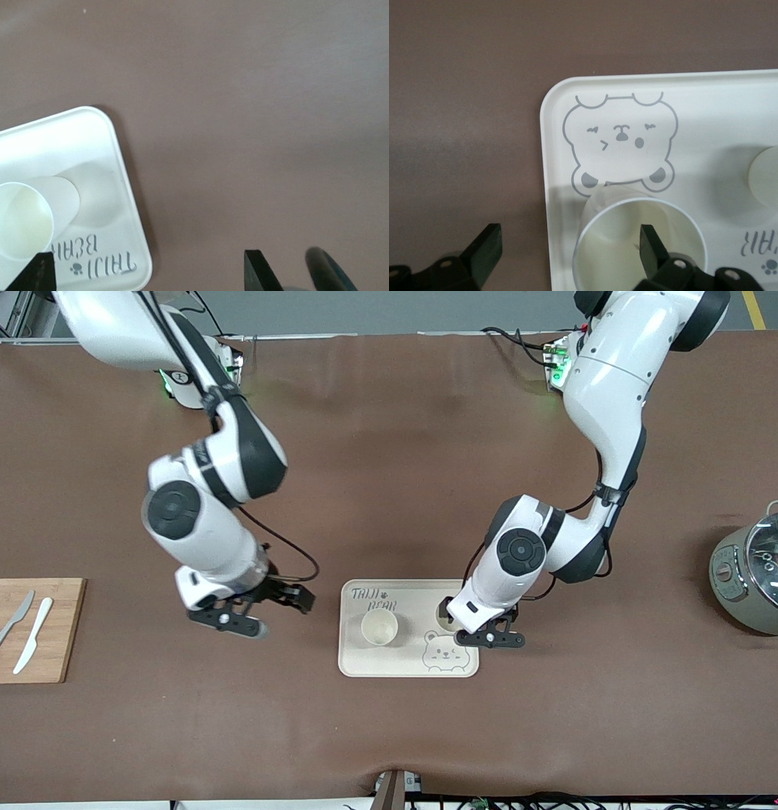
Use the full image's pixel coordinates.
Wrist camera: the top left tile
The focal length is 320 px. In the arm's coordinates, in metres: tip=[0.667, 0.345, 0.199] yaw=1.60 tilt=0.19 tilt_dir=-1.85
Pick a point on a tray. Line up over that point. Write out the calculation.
Tray: pixel (113, 188)
Where the gripper would land: (190, 181)
Error right in the image ≈ -0.088 m
Error up in the image ≈ -0.009 m
Image right, in the arm's axes = (cos(yaw), sin(yaw)) = (cos(1.60), sin(1.60)) = (-0.029, 1.000)
Image up, in the arm's axes = (-sin(yaw), cos(yaw)) = (-1.000, -0.029)
Move = error right × image right + error up × image up = -0.088 × (-0.029, 1.000) + (-0.009) × (-1.000, -0.029) = (0.012, -0.088) m
Goal = tip + move = (0.667, 0.345) + (0.012, -0.088) = (0.679, 0.257) m
Distance to move = √(0.012² + (-0.088)²) = 0.089 m
Already lined up (within 0.02 m)? 0.089 ≥ 0.02, so no
